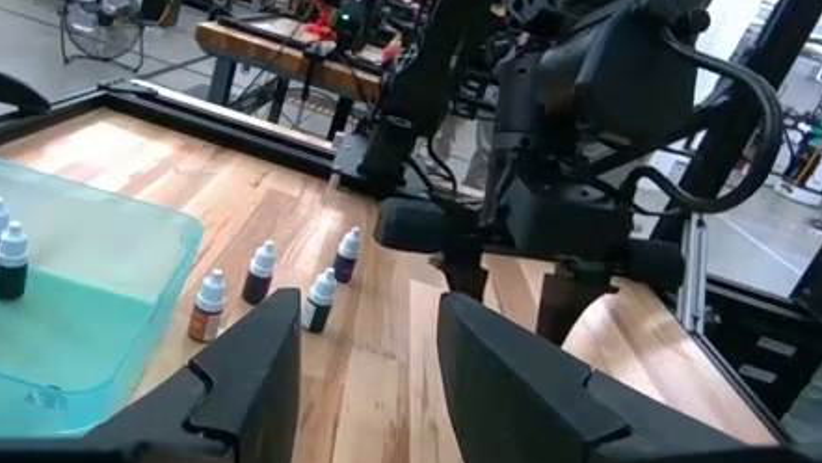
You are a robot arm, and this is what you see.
Prompt: Are my finger tips less than 0.2 metres off from the dark food coloring bottle at (x=10, y=276)? Answer yes or no.
Response: no

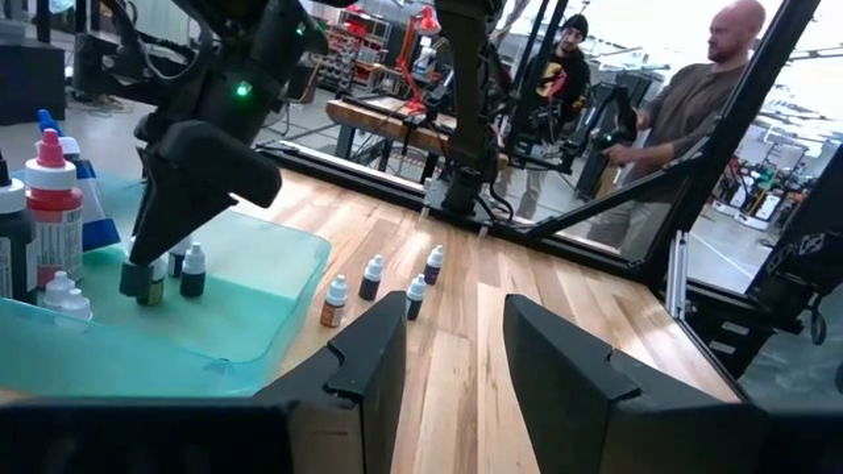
Prompt: Are my finger tips less than 0.2 metres off from the dark food coloring bottle at (x=373, y=271)? Answer yes or no.
Response: no

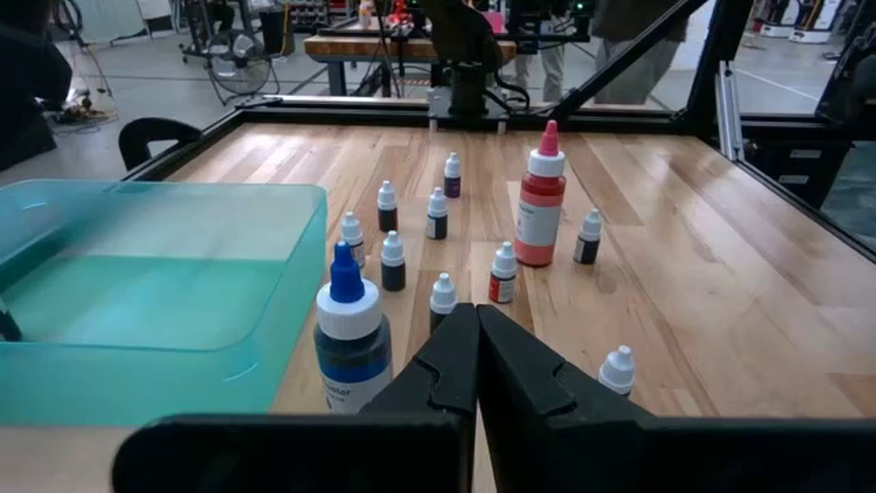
Prompt: Are my finger tips less than 0.2 metres off from the red-topped bottle at (x=542, y=186)? Answer yes or no.
Response: no

